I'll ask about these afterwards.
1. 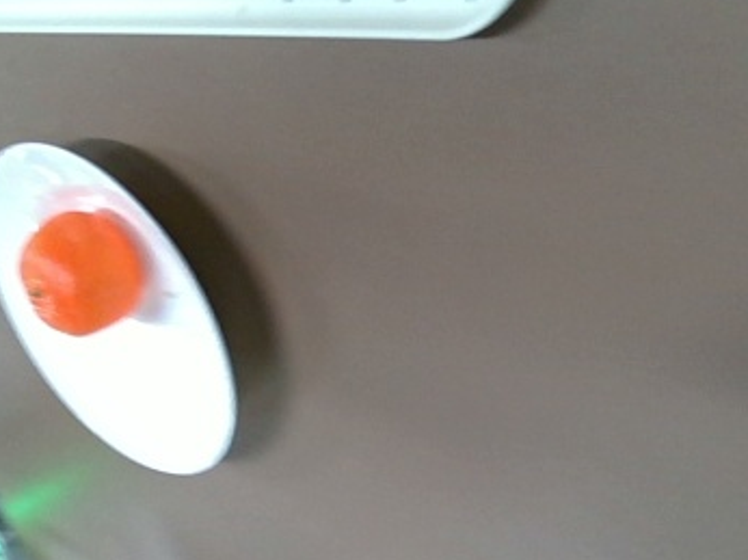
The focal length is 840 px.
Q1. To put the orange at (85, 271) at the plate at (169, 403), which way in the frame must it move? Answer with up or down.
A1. down

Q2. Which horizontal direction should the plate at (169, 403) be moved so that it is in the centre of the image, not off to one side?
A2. right

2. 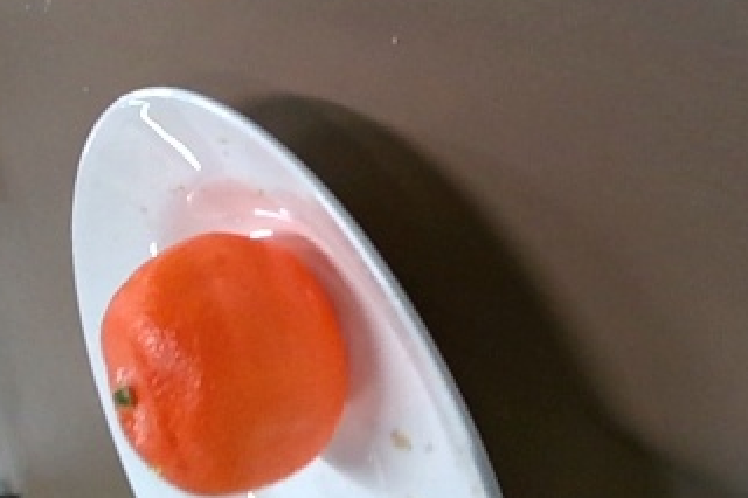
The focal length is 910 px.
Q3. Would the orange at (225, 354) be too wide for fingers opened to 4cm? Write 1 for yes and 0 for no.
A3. 1

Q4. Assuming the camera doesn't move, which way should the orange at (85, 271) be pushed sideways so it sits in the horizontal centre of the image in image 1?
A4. right

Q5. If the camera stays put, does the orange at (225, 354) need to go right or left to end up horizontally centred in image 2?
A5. right

